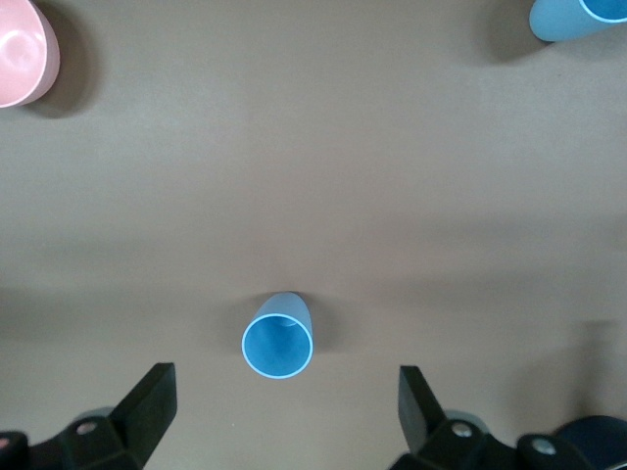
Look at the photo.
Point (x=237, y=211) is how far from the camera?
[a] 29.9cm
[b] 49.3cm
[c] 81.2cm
[b]
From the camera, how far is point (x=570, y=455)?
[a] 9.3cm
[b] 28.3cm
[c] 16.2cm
[a]
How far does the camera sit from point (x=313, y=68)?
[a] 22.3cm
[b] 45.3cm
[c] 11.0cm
[b]
